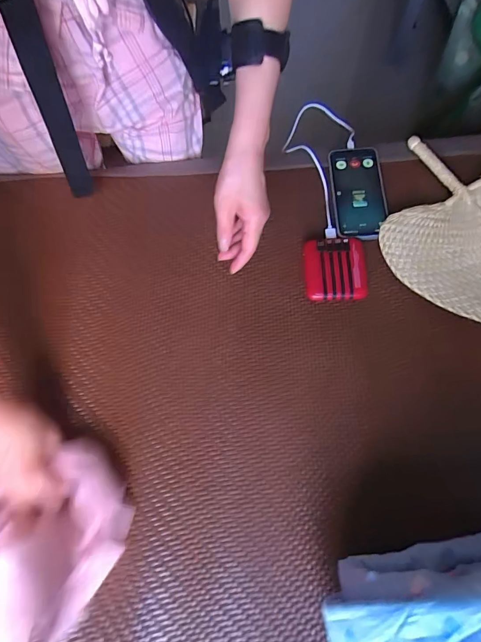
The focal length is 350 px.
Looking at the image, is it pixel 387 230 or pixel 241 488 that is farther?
pixel 387 230

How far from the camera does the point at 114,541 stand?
39.3 cm

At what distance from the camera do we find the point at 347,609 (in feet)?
1.000

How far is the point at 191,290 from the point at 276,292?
4.90 inches

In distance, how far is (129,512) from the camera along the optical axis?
1.339ft

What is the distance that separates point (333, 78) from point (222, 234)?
2.091 metres

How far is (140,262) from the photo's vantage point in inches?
21.11

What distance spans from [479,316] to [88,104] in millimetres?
599

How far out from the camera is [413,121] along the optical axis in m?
1.189

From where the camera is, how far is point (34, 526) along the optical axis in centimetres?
36.5

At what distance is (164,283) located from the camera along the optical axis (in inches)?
20.62

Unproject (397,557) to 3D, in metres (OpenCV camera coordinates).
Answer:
(0.168, 0.253, 0.368)

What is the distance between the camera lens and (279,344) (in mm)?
483

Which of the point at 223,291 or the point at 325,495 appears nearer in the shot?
the point at 325,495

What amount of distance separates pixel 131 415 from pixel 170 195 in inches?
13.49

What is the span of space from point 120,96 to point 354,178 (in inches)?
14.20

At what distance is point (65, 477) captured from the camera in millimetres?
395

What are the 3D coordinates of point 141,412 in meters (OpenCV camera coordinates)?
(-0.129, 0.119, 0.455)

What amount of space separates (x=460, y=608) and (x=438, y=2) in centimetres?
162.5

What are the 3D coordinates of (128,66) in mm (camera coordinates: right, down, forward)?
(-151, -341, 484)

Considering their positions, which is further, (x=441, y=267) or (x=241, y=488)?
(x=441, y=267)
